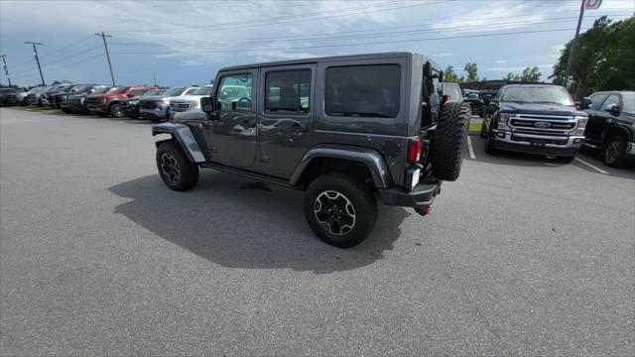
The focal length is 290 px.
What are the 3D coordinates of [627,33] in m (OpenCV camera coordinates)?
(41.24, -19.33, 39.12)

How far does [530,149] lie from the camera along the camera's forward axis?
6.69 m

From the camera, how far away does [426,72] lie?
9.51ft

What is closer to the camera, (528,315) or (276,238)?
(528,315)

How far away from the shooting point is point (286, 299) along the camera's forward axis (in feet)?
7.87

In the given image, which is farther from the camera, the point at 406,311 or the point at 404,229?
the point at 404,229

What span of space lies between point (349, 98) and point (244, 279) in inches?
77.9

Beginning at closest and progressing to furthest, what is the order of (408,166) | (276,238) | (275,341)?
1. (275,341)
2. (408,166)
3. (276,238)

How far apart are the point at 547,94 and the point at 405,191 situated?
287 inches

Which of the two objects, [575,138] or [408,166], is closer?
[408,166]

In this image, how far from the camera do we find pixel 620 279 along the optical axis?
2684mm

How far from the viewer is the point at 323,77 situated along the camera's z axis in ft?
9.93

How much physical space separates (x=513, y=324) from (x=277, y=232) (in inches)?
93.5

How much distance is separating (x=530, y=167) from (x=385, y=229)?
5035 mm

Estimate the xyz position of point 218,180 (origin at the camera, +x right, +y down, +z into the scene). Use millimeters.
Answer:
(-1812, 46, 5398)

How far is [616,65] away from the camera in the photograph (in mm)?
40125

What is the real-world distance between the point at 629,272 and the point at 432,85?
2.58 meters

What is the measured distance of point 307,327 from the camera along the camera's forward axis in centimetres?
213

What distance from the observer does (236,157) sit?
404cm

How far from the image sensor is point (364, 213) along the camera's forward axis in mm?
2896

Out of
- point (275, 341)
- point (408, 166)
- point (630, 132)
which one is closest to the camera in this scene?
point (275, 341)

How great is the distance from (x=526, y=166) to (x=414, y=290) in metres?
5.80

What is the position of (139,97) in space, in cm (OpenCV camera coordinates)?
(-963, -437, 1590)
